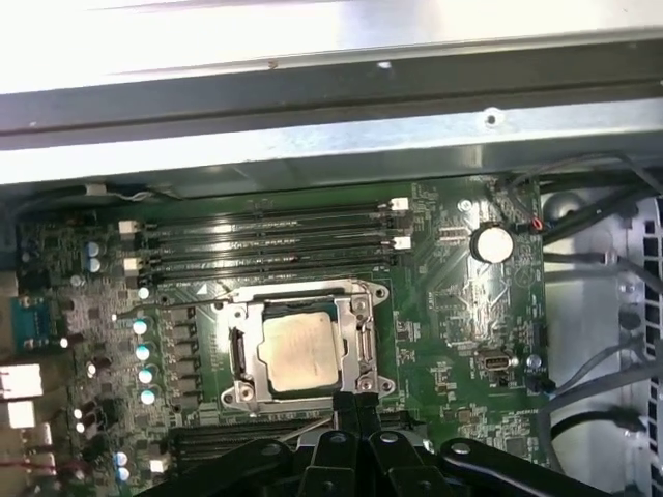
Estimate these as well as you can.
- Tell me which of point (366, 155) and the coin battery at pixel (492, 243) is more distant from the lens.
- the coin battery at pixel (492, 243)
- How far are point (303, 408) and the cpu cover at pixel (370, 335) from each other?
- roughly 2.3 inches
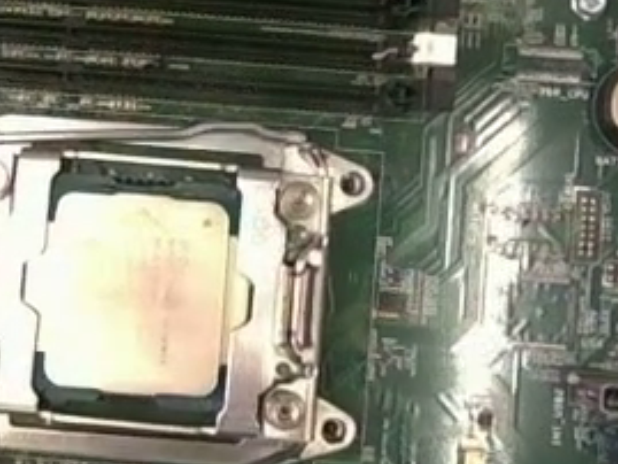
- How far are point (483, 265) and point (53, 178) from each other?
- roughly 3.9 inches
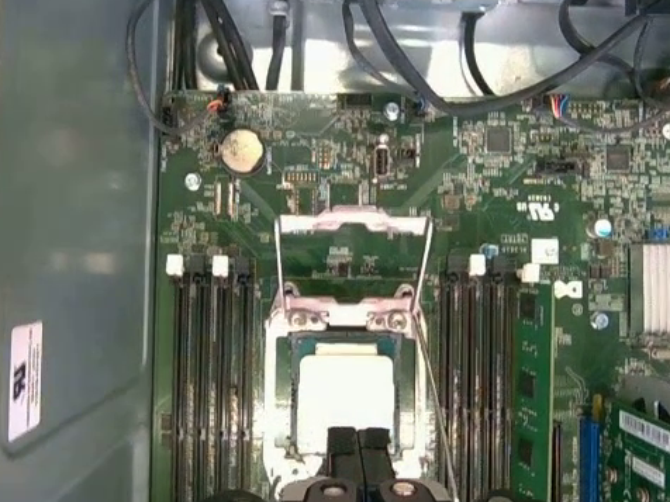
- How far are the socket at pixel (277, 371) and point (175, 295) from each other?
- roughly 2.4 inches
